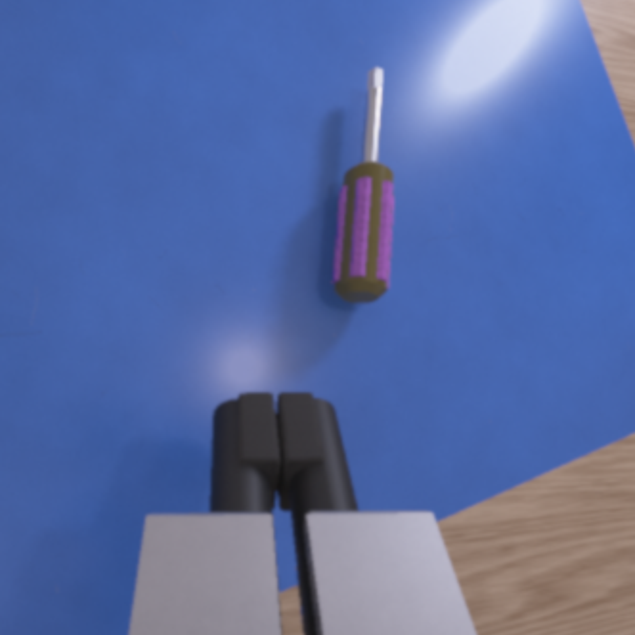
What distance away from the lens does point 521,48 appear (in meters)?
0.279

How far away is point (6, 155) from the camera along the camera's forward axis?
0.150 m

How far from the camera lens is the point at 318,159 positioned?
0.207 metres

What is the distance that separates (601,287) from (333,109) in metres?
0.163

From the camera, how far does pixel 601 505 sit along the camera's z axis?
0.228 m

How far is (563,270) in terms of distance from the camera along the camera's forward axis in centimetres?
25.4

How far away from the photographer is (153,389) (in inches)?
6.00

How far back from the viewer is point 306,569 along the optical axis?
7.7 centimetres

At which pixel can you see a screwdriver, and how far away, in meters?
(366, 213), 0.185 meters

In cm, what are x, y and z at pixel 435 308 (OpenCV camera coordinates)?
(4.9, -0.2, 21.5)

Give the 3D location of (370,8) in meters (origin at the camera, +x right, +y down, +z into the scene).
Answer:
(0.020, -0.146, 0.241)

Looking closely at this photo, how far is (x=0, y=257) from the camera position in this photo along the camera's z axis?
141 mm

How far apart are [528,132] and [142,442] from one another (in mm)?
246

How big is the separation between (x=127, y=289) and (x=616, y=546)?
24.7cm
